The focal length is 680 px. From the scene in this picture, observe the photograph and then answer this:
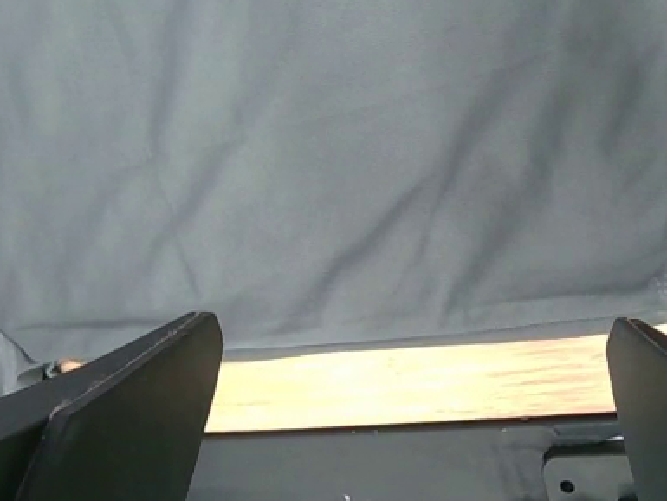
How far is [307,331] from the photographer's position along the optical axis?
32.6cm

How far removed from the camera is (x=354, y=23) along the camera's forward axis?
0.865 ft

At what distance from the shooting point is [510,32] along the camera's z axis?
0.774 feet

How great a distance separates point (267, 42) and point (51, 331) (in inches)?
9.10

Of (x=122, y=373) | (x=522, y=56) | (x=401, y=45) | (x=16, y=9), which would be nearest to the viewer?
(x=122, y=373)

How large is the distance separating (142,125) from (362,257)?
4.88 inches

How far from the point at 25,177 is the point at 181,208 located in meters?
0.102

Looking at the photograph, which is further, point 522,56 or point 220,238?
point 220,238

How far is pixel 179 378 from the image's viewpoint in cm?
13.0

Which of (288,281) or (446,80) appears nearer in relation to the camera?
(446,80)

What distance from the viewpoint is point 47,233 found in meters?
0.389

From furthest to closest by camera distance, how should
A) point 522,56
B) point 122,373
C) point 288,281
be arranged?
point 288,281 > point 522,56 > point 122,373

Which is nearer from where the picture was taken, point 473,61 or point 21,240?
point 473,61

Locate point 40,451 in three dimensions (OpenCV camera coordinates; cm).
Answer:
(-3.5, 2.4, 8.6)

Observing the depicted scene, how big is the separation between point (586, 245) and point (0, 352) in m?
0.365

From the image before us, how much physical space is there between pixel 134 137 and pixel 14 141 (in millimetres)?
82

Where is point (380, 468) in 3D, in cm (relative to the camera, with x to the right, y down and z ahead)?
(2.3, 10.6, 33.1)

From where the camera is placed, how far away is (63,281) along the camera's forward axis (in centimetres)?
39.7

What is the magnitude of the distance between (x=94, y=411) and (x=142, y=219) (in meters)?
0.263

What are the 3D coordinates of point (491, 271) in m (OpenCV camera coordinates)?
(0.064, 0.008, 0.270)

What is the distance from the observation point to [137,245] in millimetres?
359

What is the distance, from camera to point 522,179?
0.826ft

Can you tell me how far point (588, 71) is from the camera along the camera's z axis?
22.8cm
